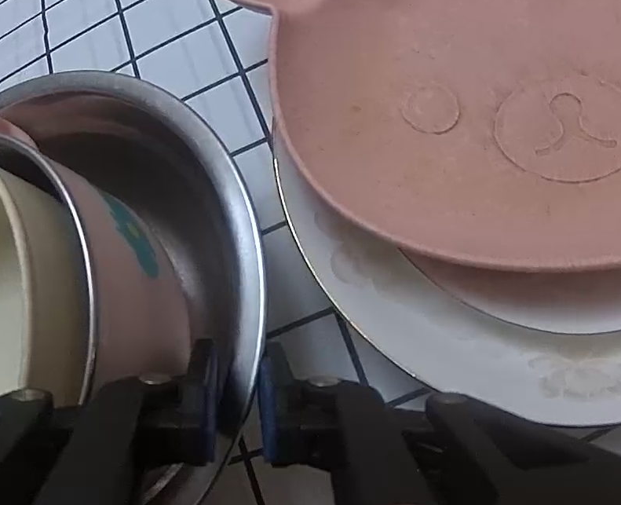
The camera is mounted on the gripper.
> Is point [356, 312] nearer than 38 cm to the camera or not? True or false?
true
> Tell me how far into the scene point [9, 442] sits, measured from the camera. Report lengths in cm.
approximately 7.0 cm
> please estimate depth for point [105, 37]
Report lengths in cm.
approximately 27.9 cm
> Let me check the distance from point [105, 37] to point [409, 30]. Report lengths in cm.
approximately 16.7 cm
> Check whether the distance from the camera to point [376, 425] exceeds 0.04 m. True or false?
true
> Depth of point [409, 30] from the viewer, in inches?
approximately 7.9 in
